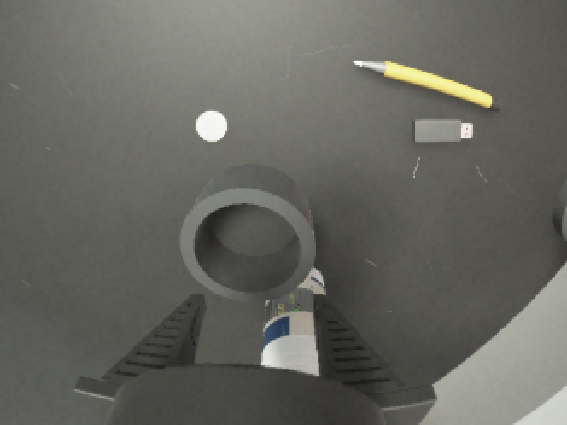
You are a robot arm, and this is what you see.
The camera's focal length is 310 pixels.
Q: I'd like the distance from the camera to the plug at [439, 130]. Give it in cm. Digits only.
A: 20.6
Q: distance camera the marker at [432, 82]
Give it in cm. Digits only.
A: 18.7
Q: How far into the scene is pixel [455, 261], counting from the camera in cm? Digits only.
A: 27.4
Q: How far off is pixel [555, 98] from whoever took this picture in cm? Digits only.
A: 19.0
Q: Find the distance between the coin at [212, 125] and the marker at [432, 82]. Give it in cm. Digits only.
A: 16.3
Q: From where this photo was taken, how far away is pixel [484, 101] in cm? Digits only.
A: 19.0
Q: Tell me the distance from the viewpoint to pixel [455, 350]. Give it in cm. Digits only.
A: 34.7
